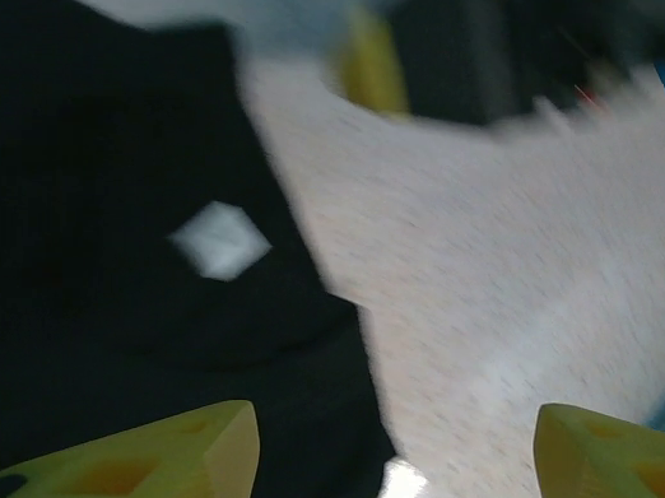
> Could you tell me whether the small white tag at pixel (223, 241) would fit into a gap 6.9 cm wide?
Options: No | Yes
Yes
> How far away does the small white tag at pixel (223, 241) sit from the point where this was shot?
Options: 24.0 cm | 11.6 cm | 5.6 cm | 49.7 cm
24.0 cm
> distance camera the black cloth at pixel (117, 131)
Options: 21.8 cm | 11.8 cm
21.8 cm
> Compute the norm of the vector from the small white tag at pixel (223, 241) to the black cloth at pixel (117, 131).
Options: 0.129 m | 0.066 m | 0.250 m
0.066 m
